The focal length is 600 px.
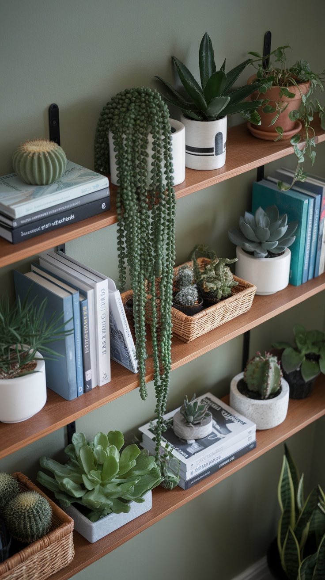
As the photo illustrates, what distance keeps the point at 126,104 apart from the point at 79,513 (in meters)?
0.94

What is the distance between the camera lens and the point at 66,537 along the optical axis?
1.31 m

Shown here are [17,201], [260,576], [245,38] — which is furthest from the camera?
[260,576]

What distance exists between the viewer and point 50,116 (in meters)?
1.21

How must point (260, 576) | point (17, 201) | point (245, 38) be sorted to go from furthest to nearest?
point (260, 576), point (245, 38), point (17, 201)

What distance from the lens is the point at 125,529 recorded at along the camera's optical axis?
1.47 metres

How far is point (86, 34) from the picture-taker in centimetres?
120

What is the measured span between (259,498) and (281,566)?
0.24 m

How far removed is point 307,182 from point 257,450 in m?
0.78

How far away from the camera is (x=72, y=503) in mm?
1465

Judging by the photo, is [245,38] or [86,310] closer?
[86,310]

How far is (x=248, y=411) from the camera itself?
70.0 inches

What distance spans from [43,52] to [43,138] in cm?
16

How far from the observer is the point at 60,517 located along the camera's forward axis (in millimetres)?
1333

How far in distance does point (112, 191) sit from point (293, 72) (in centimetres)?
56

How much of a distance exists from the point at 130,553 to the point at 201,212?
1073mm

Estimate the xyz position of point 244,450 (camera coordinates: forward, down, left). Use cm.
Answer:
(173, 46, -24)

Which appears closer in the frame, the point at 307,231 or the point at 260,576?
the point at 307,231

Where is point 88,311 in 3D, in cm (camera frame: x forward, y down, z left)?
(122, 4, 15)

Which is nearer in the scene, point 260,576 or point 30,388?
point 30,388

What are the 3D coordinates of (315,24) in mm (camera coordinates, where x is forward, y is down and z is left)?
(1652, -733, -421)

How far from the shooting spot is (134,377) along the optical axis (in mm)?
1347

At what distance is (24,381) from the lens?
1152mm
